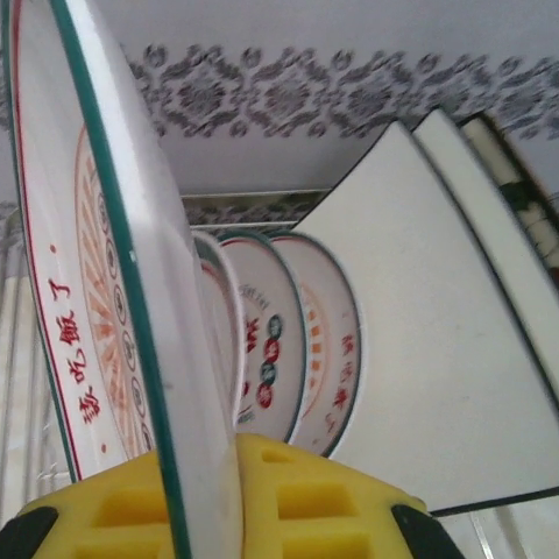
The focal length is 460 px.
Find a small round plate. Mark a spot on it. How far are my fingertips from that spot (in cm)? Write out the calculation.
Where the fingertips would meet: pixel (216, 457), depth ≈ 9.3 cm
Small round plate: pixel (333, 331), depth ≈ 28.9 cm
Ahead = object depth - fingertip depth = 28.9 - 9.3 = 19.6 cm
Right of the fingertips ≈ 7.5 cm
Down from the fingertips ≈ -0.6 cm
Straight-line distance = √(ahead² + right² + down²) = √(19.6² + 7.5² + (-0.6)²) = 21.0 cm
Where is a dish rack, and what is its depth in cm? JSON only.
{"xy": [43, 468], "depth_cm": 36.1}
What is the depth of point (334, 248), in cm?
32.0
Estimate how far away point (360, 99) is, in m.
0.316
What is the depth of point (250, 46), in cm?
27.3
